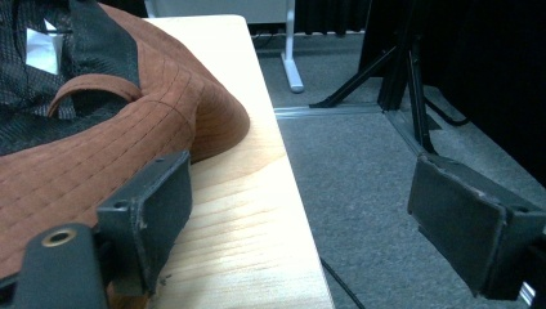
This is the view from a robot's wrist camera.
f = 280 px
- Which is farther out, the point at (58,21) or the point at (323,95)?
- The point at (323,95)
- Estimate depth: the point at (414,14). (Unit: inches) Roughly is fine. Say it as you would aloud.
- Forty-one inches
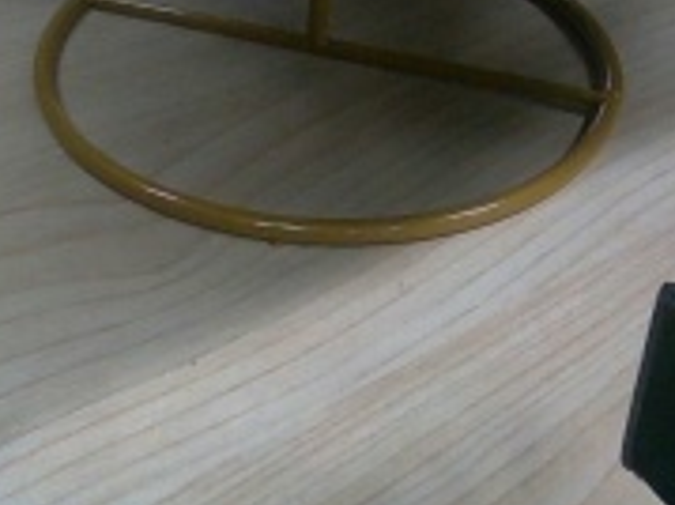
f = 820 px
- Which is farther out, the point at (431,276) or the point at (35,461)?
- The point at (431,276)
- Estimate depth: the point at (390,179). (Unit: inches) Roughly is fine. Say it as you would aloud.
- Eight inches
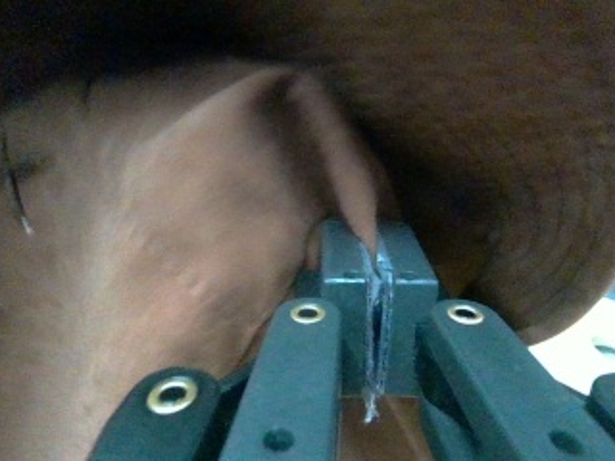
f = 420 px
- Which is farther out, the point at (210,337) or the point at (433,241)?
- The point at (433,241)
- Estimate depth: the point at (312,312). (Unit: inches) Roughly is fine. Say it as you would aloud.
- Three inches
